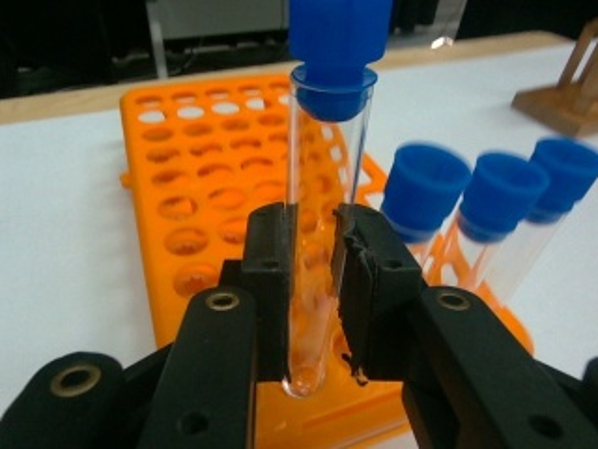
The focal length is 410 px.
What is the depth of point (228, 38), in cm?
212.2
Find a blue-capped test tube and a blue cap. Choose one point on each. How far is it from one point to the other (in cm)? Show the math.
Blue-capped test tube: pixel (570, 161), depth ≈ 10.4 cm
Blue cap: pixel (430, 173), depth ≈ 8.7 cm
Offset across the image ≈ 4.3 cm
Depth offset = 10.4 − 8.7 = 1.7 cm
Total distance = √(offset across the image² + depth offset²) = √(4.3² + 1.7²) = 4.6 cm
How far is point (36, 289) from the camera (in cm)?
20.9
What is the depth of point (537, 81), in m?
0.435
